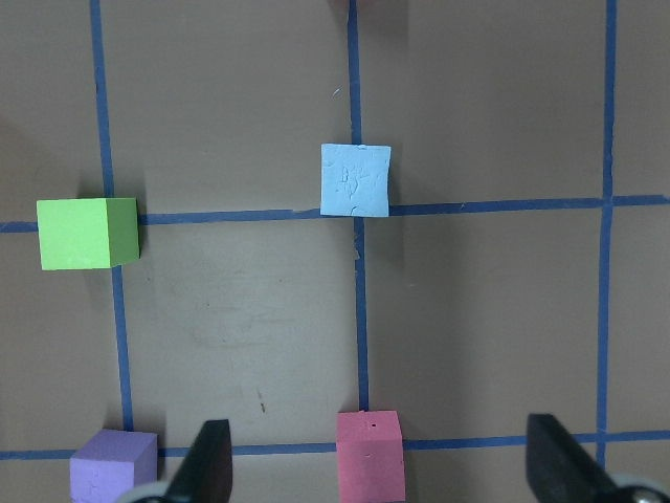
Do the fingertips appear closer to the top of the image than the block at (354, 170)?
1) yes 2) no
2)
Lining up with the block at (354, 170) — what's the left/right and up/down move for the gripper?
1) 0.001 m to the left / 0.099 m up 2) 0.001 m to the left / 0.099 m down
1)
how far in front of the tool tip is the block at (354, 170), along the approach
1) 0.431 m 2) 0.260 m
2)
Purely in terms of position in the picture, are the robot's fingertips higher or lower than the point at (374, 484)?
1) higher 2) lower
1)
